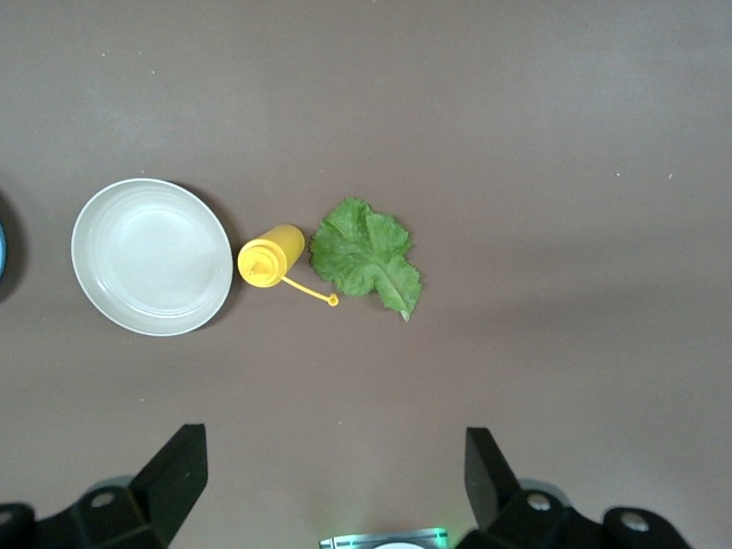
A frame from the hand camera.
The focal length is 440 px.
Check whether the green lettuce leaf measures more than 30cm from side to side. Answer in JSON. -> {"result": false}
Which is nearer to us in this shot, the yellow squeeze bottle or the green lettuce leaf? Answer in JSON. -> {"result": "yellow squeeze bottle"}
